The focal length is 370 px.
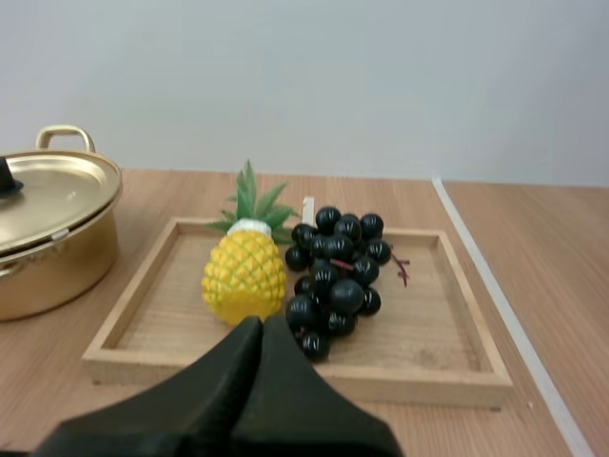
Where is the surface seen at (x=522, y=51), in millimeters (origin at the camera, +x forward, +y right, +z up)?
(393, 232, 194)

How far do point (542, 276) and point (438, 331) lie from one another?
0.455ft

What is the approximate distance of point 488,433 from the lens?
21.6 cm

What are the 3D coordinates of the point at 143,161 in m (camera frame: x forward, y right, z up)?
(0.488, -0.218, 0.094)

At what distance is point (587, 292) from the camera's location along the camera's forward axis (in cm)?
31.5

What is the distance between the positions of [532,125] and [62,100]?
0.570 metres

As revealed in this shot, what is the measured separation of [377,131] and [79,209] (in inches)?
13.01

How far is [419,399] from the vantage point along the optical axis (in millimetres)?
227

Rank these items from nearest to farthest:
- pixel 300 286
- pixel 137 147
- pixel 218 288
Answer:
pixel 218 288 → pixel 300 286 → pixel 137 147

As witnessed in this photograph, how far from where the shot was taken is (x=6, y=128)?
1.542 feet

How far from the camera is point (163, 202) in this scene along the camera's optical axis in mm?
424

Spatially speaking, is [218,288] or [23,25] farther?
[23,25]

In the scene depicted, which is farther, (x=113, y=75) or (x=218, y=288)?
(x=113, y=75)

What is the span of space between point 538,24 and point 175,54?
1.271 ft

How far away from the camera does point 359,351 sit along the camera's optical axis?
0.827ft

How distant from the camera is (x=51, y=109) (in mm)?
454

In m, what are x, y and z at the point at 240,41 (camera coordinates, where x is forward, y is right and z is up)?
(0.399, -0.073, 0.208)

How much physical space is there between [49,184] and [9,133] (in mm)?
265

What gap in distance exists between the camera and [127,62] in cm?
41.6

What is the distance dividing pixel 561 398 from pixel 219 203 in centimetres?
35.5

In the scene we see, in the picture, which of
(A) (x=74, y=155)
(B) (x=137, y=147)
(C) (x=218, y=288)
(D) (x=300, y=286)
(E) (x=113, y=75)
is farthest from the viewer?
(B) (x=137, y=147)

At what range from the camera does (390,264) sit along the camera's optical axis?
0.329m

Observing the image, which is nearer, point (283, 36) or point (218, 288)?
point (218, 288)
